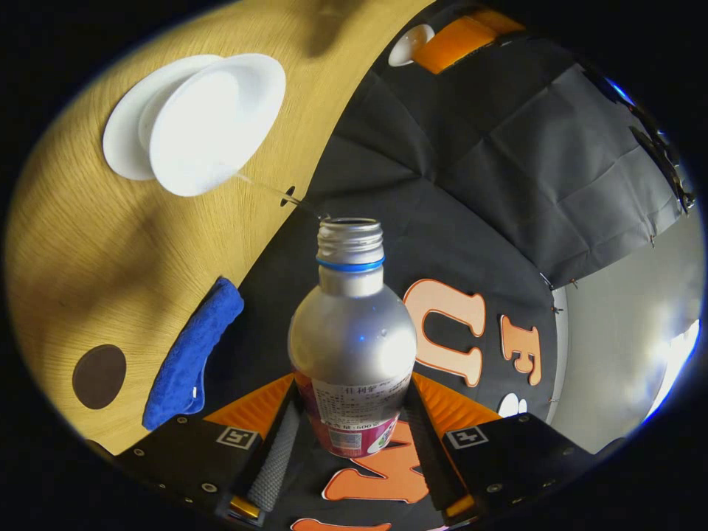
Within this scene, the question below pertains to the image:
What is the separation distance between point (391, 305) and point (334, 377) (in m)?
0.041

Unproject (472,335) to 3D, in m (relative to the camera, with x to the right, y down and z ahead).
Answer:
(0.350, 0.233, 0.609)

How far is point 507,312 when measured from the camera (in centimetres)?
74.7

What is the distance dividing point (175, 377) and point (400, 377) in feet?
1.073

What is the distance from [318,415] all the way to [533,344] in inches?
42.79

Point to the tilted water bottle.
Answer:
(352, 339)

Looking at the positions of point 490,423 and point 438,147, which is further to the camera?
point 438,147

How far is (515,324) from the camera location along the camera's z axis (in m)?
0.746

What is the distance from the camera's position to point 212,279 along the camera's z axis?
1.089ft

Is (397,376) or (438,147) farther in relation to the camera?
(438,147)

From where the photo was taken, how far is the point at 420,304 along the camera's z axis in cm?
58.9

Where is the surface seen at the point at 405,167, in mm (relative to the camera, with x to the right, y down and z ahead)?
(180, -393, 755)

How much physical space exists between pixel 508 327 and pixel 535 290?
1.394 feet

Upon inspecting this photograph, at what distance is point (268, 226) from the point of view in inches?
19.46

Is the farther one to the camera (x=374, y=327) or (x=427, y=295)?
(x=427, y=295)

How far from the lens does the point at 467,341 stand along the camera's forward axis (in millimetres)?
593

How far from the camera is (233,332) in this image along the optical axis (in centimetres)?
42.6

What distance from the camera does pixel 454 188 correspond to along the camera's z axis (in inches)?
31.02
